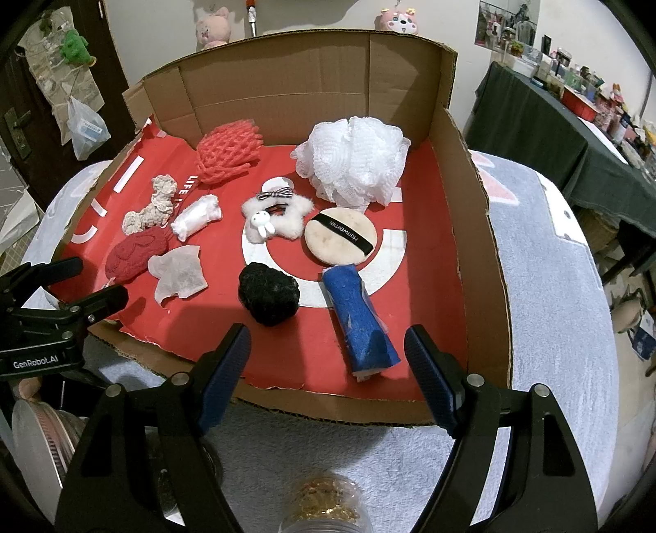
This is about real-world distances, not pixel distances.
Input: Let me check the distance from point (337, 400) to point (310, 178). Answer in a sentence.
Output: The vector from point (337, 400) to point (310, 178) has a length of 17.6 cm.
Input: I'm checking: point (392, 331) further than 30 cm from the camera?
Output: no
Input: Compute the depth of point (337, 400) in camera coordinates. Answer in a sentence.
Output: In camera coordinates, point (337, 400) has a depth of 12.8 cm.
